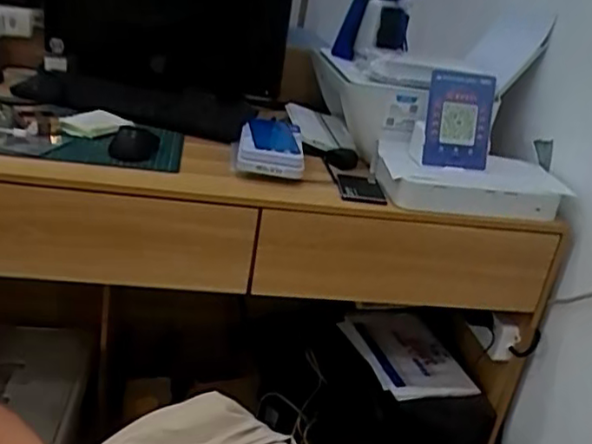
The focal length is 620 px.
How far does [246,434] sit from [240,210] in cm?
30.6

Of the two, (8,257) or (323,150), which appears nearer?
(8,257)

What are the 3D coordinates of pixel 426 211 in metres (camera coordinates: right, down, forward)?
(0.191, -0.016, 0.912)

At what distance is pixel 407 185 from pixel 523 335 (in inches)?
13.51

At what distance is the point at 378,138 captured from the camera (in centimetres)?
96.8

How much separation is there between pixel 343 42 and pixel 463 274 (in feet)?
1.40

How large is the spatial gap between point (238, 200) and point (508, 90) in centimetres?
53.3

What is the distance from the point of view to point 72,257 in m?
0.87

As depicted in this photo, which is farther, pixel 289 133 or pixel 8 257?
pixel 289 133

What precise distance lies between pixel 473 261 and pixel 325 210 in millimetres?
246

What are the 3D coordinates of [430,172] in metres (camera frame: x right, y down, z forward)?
(0.202, -0.075, 0.937)

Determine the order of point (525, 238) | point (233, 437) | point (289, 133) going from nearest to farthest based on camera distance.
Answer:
point (233, 437) < point (525, 238) < point (289, 133)

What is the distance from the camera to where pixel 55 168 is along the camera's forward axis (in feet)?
2.81

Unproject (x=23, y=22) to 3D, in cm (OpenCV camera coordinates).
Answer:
(-58.1, -42.6, 132.5)

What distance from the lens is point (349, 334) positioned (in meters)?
1.26

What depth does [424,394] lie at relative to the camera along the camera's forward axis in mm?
1104

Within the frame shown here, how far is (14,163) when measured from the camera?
84.5 centimetres

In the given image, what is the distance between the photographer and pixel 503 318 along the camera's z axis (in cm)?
103.8

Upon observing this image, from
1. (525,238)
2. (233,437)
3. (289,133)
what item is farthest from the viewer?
(289,133)

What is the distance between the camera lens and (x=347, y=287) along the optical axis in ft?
3.16

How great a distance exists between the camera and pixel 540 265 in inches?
37.52

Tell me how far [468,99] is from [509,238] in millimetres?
217

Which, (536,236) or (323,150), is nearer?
(536,236)
